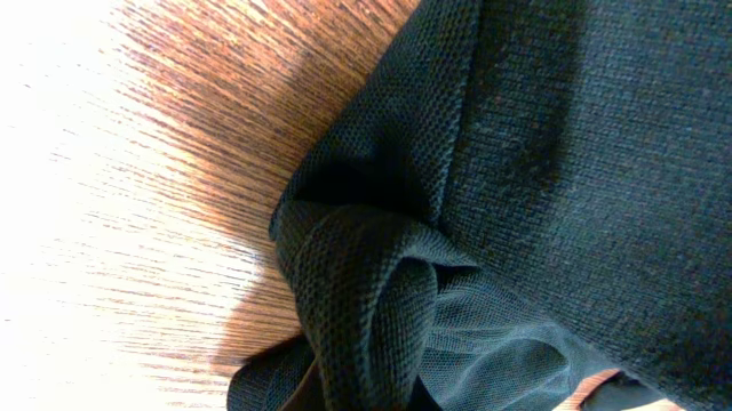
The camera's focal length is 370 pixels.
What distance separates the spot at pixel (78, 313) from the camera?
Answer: 7.9 centimeters
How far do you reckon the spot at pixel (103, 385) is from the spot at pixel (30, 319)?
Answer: 3.0 centimeters
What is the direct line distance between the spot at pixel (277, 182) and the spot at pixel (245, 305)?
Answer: 3.8 centimeters
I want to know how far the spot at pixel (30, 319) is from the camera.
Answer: 7.6 centimeters
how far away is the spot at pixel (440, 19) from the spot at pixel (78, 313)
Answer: 9.8 centimeters
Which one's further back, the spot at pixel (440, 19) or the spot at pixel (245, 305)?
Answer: the spot at pixel (245, 305)
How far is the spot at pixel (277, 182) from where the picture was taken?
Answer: 7.9 centimeters
